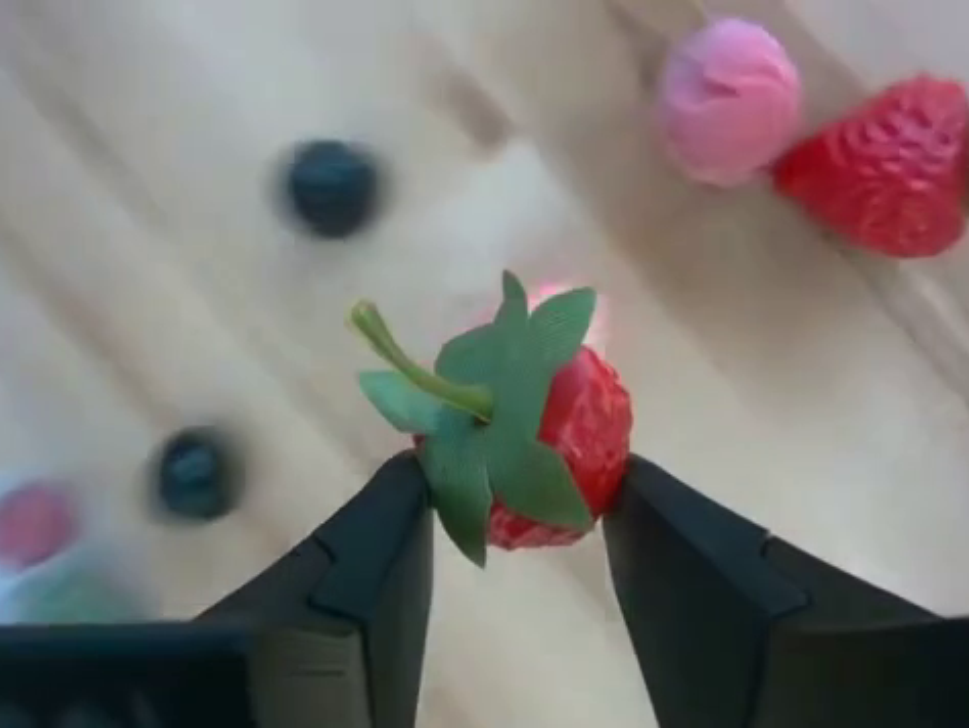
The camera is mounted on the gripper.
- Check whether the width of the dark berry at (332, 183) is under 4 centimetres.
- yep
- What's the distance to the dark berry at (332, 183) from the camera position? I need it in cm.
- 14.6 centimetres
